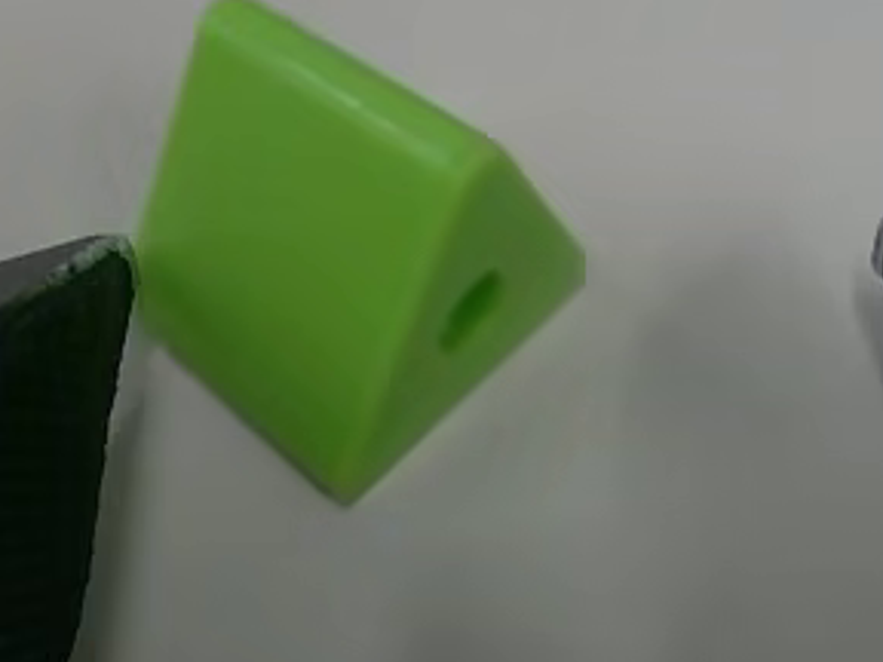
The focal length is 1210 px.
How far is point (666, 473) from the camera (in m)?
0.114
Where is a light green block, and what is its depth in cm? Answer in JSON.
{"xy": [332, 234], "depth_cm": 9.8}
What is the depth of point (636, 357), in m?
0.121
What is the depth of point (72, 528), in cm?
8.4
